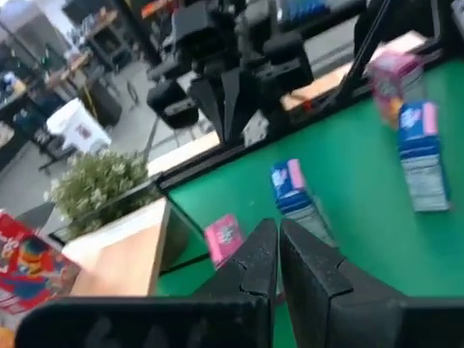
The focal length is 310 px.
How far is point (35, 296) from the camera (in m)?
0.354
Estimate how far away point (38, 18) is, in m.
4.001
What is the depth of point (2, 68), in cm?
336.5
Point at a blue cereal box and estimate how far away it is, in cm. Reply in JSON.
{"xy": [419, 136], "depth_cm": 33.0}
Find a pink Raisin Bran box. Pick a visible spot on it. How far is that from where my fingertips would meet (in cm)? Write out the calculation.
Where the fingertips would meet: at (278, 231), depth ≈ 11.0 cm
Pink Raisin Bran box: at (395, 69), depth ≈ 43.9 cm
Ahead = object depth - fingertip depth = 43.9 - 11.0 = 32.9 cm
Right of the fingertips ≈ 19.7 cm
Down from the fingertips ≈ -17.1 cm
Total distance = √(ahead² + right² + down²) = √(32.9² + 19.7² + (-17.1)²) = 42.0 cm
